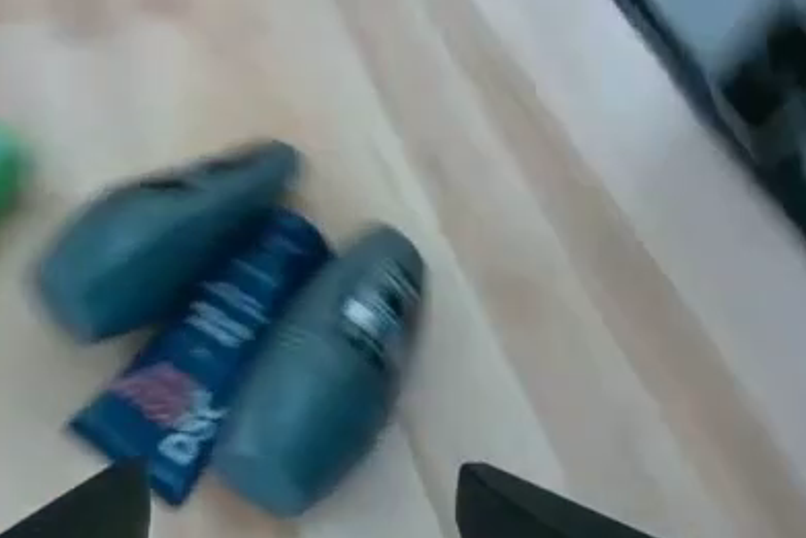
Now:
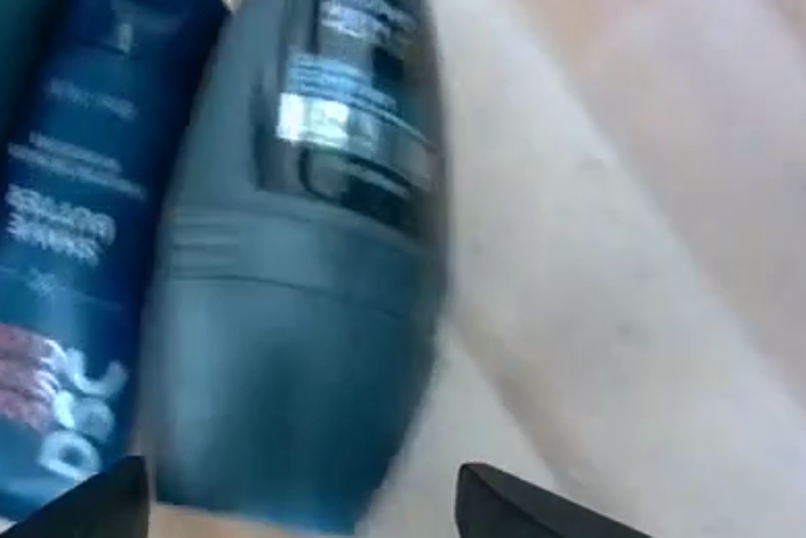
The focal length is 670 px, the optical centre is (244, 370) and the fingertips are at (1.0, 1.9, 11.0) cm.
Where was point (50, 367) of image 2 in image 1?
[189, 397]
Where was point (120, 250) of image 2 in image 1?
[245, 346]
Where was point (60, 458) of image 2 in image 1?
[173, 447]
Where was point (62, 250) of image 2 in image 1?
[218, 339]
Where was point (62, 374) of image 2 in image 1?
[194, 402]
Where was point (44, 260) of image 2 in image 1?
[204, 341]
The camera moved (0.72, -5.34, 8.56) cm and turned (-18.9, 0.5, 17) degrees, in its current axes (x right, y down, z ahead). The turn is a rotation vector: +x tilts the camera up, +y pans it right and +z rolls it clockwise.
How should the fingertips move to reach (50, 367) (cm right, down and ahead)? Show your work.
Same point in image 1: (189, 397)
Lens distortion: small
Without the rotation = (189, 397) rotated by (18.9, -0.5, -17) degrees = (158, 191)
Shift in y = 191 - 367 = -176 px
Pixels from centre = 191 - 370 = -179 px
Depth = (focal length × move down - pixels from centre × move ahead) / shift = (670 × (-5.34) - (-179) × 8.56) / (-176) = (-3577.8 - (-1532.24)) / (-176) = -2045.56 / (-176) = 11.6 cm
Right of the camera = (x - centre x) × depth / focal length = (50 - 244) × 11.6 / 670 = -3.4 cm
Down from the camera = (y - centre y) × depth / focal length = (367 - 370) × 11.6 / 670 = -0.1 cm
From the fingertips = (right, down, depth) - fingertips = (-3.4, -0.1, 11.6) - (1.0, 1.9, 11.0) = (-4.4, -2.0, 0.6) cm
Between the fingers? maybe
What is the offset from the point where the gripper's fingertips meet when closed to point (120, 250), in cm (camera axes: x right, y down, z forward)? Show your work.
Same point in image 1: (245, 346)
Lens distortion: small
Without the rotation = (245, 346) rotated by (18.9, -0.5, -17) degrees = (197, 119)
Shift in y = 119 - 250 = -131 px
Pixels from centre = 119 - 370 = -251 px
Depth = (focal length × move down - pixels from centre × move ahead) / shift = (670 × (-5.34) - (-251) × 8.56) / (-131) = (-3577.8 - (-2148.56)) / (-131) = -1429.24 / (-131) = 10.9 cm
Right of the camera = (x - centre x) × depth / focal length = (120 - 244) × 10.9 / 670 = -2.0 cm
Down from the camera = (y - centre y) × depth / focal length = (250 - 370) × 10.9 / 670 = -2.0 cm
From the fingertips = (right, down, depth) - fingertips = (-2.0, -2.0, 10.9) - (1.0, 1.9, 11.0) = (-3.0, -3.9, -0.1) cm
Between the fingers? no
